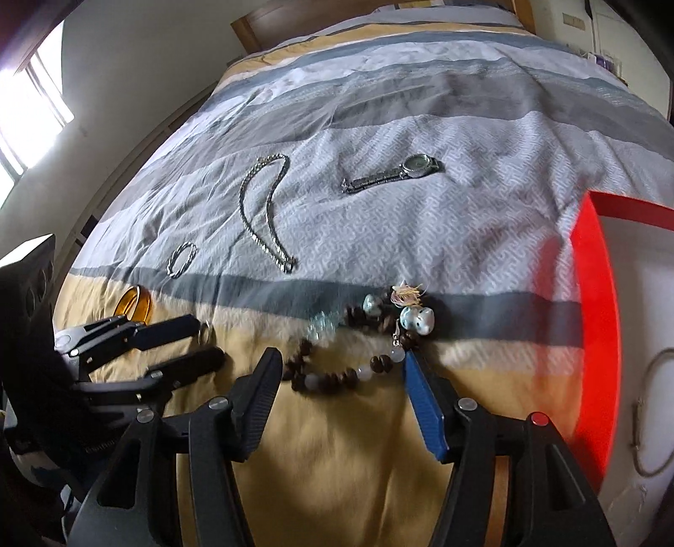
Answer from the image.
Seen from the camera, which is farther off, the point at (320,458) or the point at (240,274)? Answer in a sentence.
Of the two, the point at (320,458) and the point at (240,274), the farther is the point at (240,274).
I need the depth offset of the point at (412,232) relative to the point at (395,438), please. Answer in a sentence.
Behind the point at (395,438), at a greater camera distance, sits the point at (412,232), by 44mm.
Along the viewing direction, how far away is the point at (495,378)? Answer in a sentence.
The photo places the point at (495,378) at a depth of 91mm.
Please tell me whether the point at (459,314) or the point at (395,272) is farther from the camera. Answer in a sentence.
Comparing how far the point at (459,314) and the point at (395,272) are from the camera, the farther is the point at (395,272).
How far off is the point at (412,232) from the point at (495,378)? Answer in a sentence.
The actual distance between the point at (495,378) and the point at (412,232) is close to 90mm.
